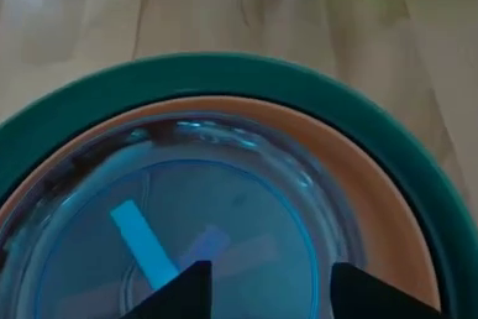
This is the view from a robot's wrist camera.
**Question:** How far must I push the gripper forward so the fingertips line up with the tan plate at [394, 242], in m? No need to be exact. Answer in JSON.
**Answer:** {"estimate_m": 0.04}

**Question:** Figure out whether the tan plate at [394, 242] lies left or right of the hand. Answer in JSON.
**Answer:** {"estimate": "right"}

